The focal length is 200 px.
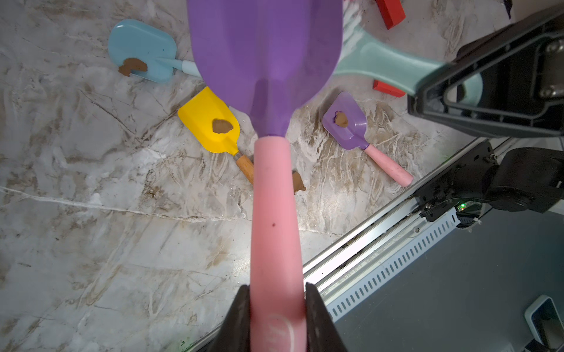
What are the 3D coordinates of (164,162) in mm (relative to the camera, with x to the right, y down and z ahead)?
(-183, -32, 316)

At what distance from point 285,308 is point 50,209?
40.4cm

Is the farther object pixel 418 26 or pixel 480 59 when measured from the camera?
pixel 418 26

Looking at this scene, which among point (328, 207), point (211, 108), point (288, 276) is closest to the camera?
point (288, 276)

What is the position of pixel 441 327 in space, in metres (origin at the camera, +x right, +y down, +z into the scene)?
(0.363, 0.299, 0.437)

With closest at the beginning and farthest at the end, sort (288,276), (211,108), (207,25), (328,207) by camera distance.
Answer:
(288,276)
(207,25)
(211,108)
(328,207)

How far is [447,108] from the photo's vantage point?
4.71 inches

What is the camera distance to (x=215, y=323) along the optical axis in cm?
34.8

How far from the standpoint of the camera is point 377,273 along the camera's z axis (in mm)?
398

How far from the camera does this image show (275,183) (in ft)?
0.295

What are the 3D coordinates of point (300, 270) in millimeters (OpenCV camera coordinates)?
(9, 34, 84)

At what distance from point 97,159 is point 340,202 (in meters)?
0.406

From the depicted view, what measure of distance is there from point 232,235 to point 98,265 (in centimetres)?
20.8

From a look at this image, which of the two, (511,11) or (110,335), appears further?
(511,11)

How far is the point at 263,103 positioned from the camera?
10.4 centimetres

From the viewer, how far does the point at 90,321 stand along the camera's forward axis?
0.312 m

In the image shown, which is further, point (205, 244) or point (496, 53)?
point (205, 244)

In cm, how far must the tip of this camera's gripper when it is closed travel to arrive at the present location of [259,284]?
2.2

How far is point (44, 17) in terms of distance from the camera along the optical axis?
278 mm

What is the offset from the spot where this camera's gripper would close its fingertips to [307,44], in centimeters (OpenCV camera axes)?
(1.6, -12.0, 1.1)

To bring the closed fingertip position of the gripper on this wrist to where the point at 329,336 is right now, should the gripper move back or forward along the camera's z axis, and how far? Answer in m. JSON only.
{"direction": "back", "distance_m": 0.032}

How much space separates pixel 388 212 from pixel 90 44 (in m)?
0.563

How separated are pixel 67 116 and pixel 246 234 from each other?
0.312 meters

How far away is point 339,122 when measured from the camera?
0.347 meters

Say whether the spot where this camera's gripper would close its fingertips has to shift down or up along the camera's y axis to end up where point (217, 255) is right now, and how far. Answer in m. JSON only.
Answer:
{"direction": "down", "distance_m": 0.066}

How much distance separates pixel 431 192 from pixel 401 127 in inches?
5.42

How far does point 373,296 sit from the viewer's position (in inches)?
15.76
